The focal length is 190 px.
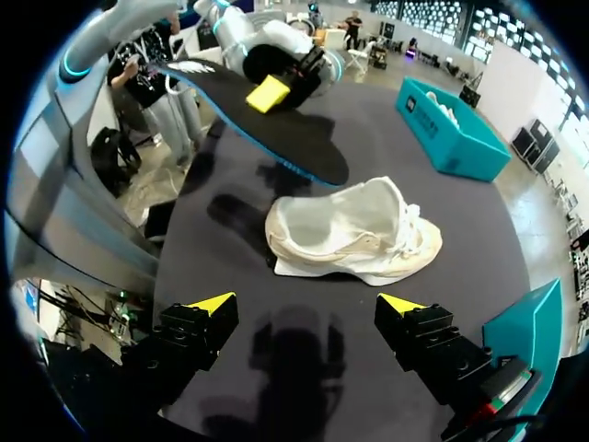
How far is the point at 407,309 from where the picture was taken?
0.08m

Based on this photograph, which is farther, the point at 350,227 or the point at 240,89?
the point at 350,227

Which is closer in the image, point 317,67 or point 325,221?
point 317,67

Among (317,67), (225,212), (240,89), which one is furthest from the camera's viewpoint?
(225,212)

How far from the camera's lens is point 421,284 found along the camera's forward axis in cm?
28.8

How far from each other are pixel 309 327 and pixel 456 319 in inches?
11.03

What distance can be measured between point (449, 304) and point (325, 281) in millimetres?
246

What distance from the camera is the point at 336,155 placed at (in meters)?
0.19

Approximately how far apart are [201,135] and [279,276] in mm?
1823

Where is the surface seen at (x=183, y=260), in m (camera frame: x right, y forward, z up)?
(-0.222, 0.294, -0.060)

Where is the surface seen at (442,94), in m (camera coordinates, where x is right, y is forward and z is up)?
(0.540, 0.495, 0.529)

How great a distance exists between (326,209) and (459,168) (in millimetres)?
449

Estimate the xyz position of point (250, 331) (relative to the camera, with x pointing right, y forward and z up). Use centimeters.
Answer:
(-8.4, 24.9, -15.6)

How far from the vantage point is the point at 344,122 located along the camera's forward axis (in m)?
0.50

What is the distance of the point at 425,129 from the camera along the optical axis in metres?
0.44

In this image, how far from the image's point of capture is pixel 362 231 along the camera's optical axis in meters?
0.30

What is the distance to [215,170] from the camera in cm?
39.4

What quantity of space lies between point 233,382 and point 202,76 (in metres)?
0.38

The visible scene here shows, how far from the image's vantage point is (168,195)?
4.221 feet

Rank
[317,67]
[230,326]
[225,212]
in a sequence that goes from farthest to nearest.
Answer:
[225,212] → [317,67] → [230,326]

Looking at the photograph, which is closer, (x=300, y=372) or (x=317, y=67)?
(x=317, y=67)

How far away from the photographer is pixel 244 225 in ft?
1.09

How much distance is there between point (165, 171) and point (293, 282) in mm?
1838
